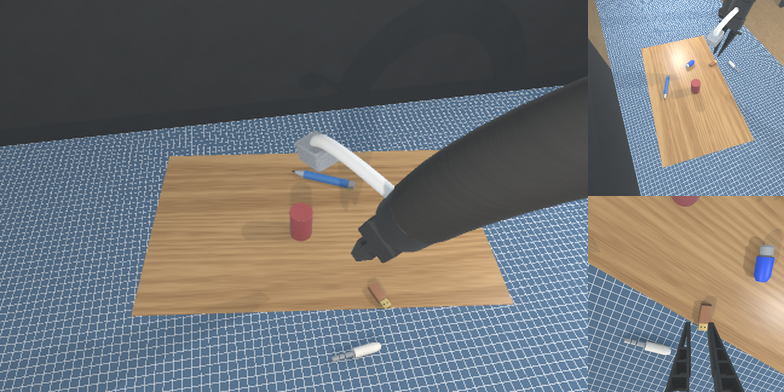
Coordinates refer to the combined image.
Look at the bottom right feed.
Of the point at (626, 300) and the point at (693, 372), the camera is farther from the point at (693, 372).
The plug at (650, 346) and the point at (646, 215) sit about 17 cm from each other.
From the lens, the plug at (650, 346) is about 24 cm away.
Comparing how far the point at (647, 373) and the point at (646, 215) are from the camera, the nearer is the point at (646, 215).
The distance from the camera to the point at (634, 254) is 21 cm.
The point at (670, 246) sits 21 cm from the camera.
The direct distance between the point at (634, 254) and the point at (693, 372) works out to 20 cm.
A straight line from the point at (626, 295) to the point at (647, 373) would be 13 cm long.
